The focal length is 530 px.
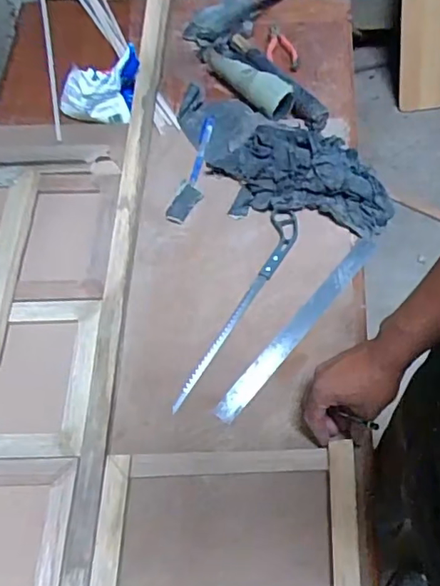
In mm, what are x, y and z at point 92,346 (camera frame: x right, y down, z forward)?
(-156, 70, 713)

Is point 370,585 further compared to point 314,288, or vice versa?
point 314,288

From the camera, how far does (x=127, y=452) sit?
0.66 meters

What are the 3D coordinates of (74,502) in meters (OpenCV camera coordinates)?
(-0.162, 0.243, 0.637)

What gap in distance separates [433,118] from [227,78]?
1.11 metres

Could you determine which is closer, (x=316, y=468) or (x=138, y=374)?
(x=316, y=468)

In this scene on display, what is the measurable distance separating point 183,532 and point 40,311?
0.35m

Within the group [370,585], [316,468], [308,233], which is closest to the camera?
[370,585]

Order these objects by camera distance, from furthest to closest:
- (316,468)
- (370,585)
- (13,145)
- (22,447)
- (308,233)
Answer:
(13,145), (308,233), (22,447), (316,468), (370,585)

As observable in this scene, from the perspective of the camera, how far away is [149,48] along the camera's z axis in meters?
0.91

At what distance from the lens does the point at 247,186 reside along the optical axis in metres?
0.80

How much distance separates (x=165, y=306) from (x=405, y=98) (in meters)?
1.47

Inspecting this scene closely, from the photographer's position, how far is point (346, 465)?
1.969ft

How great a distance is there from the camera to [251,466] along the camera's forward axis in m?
0.62

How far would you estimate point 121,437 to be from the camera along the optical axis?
2.184 ft

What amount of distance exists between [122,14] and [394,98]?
3.781ft

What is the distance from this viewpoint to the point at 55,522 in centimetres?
63.4

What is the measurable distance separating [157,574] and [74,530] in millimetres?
108

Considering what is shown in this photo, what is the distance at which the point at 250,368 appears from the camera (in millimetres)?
698

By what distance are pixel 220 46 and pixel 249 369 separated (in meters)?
0.58

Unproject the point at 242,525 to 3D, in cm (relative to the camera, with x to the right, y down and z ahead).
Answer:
(2.7, 26.2, 59.0)

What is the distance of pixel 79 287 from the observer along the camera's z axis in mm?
762
